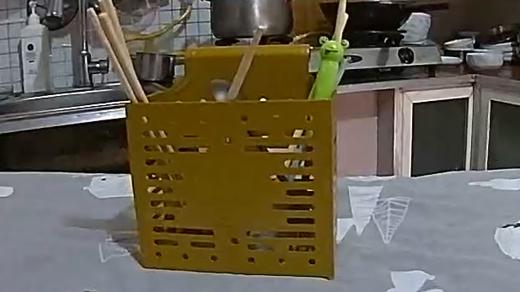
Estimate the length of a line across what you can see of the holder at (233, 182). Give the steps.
Real span ≈ 15.3 cm
Edges: (132, 189), (335, 189)
Span in pixels = 335 − 132 = 203 px
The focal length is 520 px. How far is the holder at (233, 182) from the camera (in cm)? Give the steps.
Depth = focal length × real span / span in pixels = 520 × 15.3 / 203 = 39.2 cm
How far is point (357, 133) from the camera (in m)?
1.524
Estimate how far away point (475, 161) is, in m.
1.682
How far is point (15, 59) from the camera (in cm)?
145.5
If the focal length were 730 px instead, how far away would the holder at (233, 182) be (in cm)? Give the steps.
Depth = focal length × real span / span in pixels = 730 × 15.3 / 203 = 55.0 cm
